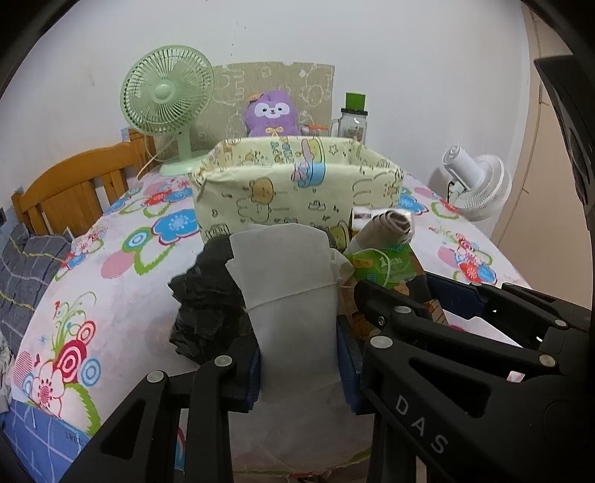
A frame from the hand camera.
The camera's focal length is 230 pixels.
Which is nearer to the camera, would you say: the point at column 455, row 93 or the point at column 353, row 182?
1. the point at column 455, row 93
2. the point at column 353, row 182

2

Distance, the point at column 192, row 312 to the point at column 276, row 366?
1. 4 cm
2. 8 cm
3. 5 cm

2

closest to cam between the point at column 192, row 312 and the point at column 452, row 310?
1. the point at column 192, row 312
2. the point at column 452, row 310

2

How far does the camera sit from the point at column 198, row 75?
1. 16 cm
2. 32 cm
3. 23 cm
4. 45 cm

2

